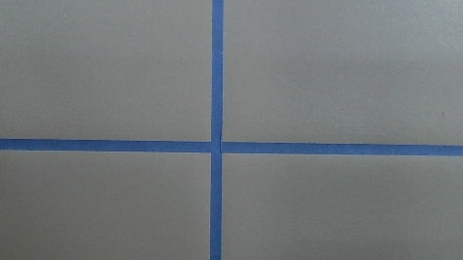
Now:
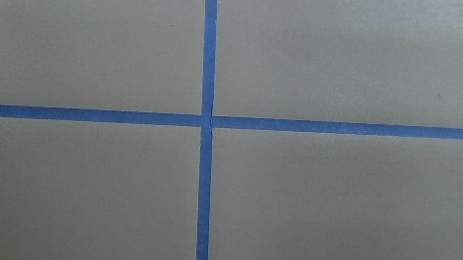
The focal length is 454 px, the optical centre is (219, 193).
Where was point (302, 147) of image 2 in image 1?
[309, 168]
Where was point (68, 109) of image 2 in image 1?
[86, 141]
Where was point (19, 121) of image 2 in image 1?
[40, 153]
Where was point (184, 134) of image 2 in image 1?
[194, 160]
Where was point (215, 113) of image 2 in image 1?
[224, 139]
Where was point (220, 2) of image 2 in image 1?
[226, 34]
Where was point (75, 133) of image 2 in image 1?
[93, 162]
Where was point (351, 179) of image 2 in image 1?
[358, 198]
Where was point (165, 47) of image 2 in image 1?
[175, 79]
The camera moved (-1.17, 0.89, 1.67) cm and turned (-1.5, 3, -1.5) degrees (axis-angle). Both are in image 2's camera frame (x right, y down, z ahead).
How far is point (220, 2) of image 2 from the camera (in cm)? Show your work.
In image 1: (226, 34)
Lens distortion: small
With the camera's turn undone = (226, 34) rotated by (1.5, -3, 1.5) degrees = (207, 20)
Parallax in y = 20 - 2 = 18 px
Pixels from centre = 20 - 193 = -173 px
Depth = (focal length * move down - pixels from centre * move ahead) / parallax = (454 * 0.89 - (-173) * 1.67) / 18 = (404.06 - (-288.91)) / 18 = 692.97 / 18 = 38.5 cm
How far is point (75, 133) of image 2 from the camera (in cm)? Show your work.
In image 1: (93, 162)
Lens distortion: small
With the camera's turn undone = (93, 162) rotated by (1.5, -3, 1.5) degrees = (68, 146)
Parallax in y = 146 - 133 = 13 px
Pixels from centre = 146 - 193 = -47 px
Depth = (focal length * move down - pixels from centre * move ahead) / parallax = (454 * 0.89 - (-47) * 1.67) / 13 = (404.06 - (-78.49)) / 13 = 482.55 / 13 = 37.1 cm
